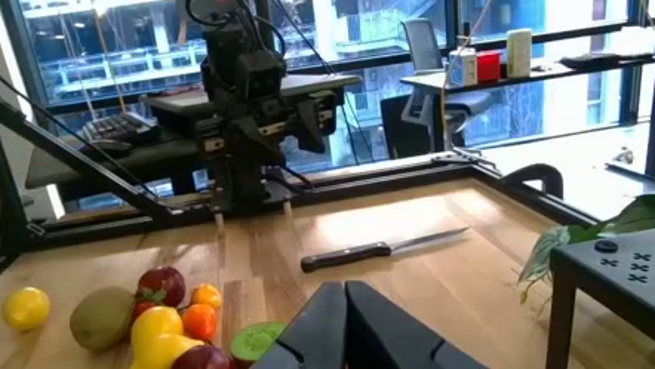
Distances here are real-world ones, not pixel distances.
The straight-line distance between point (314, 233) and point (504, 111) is 350.5 cm.
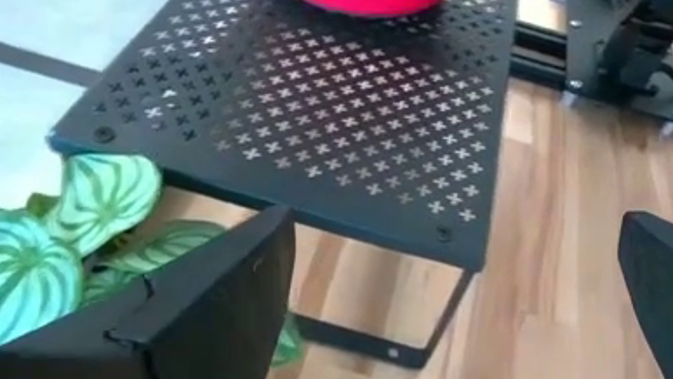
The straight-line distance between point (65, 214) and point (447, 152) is 18.4 cm.
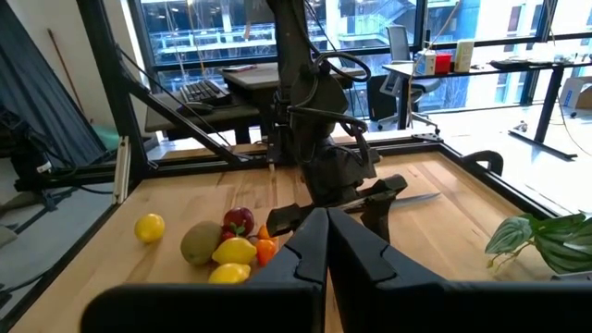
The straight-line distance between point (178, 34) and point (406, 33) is 243.5 cm.
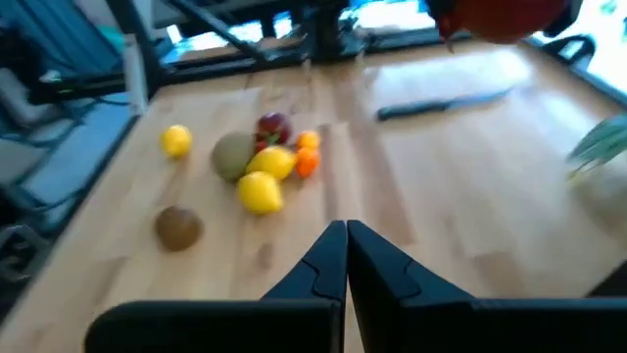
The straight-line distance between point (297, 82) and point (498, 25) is 49.6 cm.
